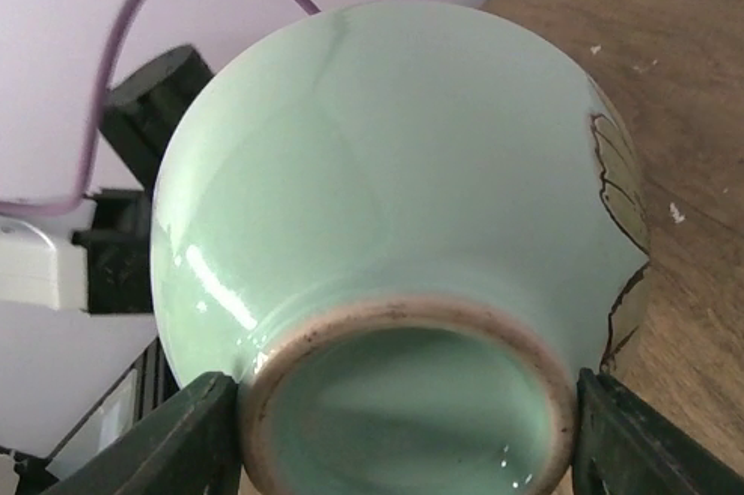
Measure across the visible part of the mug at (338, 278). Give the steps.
True span ≈ 8.9 cm
Edges: (152, 278), (645, 278)
Span in pixels = 645 − 152 = 493 px
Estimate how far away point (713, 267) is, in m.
0.311
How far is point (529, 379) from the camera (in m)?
0.085
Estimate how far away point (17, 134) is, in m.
0.628
